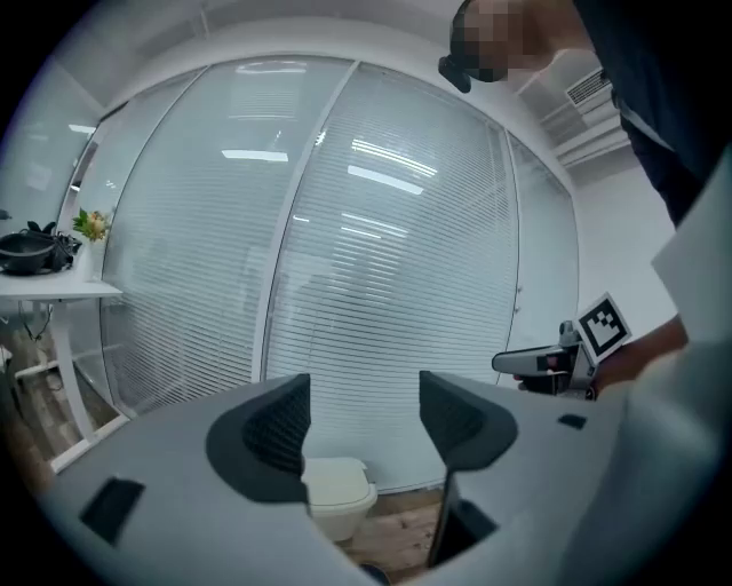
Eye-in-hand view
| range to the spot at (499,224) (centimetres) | 68 |
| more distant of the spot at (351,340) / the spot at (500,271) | spot at (500,271) |
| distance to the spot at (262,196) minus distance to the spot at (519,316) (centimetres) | -23 |
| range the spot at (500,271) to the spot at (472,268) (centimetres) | 18 |
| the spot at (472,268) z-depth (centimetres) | 65 |
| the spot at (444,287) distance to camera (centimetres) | 63 |
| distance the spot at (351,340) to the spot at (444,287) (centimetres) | 39 |
